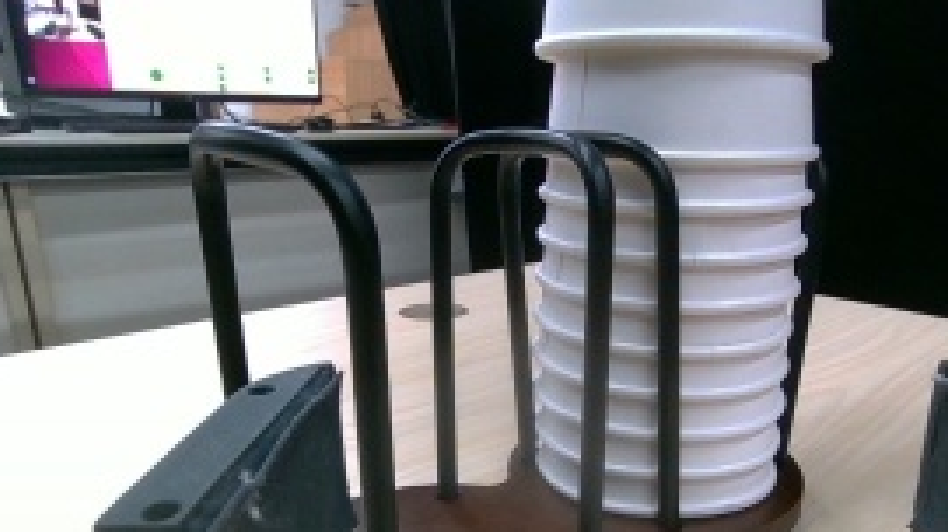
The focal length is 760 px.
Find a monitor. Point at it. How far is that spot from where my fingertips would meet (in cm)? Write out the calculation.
Where the fingertips would meet: pixel (621, 408), depth ~ 11.4 cm
Monitor: pixel (173, 19), depth ~ 161.7 cm
Forward = object depth - fingertip depth = 161.7 - 11.4 = 150.3 cm
Right of the fingertips ~ -83.3 cm
Down from the fingertips ~ -73.5 cm
Total distance = sqrt(forward**2 + right**2 + down**2) = sqrt(150.3**2 + (-83.3)**2 + (-73.5)**2) = 186.9 cm
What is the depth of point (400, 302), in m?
0.561
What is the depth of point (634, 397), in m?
0.230
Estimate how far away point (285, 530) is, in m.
0.078
